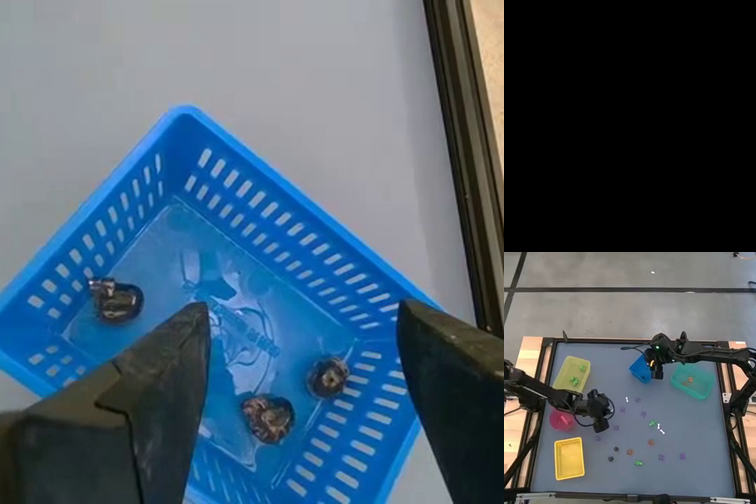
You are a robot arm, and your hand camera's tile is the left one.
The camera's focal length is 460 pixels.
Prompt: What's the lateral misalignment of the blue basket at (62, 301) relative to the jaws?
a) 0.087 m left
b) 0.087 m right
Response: a

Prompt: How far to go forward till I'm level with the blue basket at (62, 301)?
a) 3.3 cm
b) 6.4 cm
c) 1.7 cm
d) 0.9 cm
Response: b

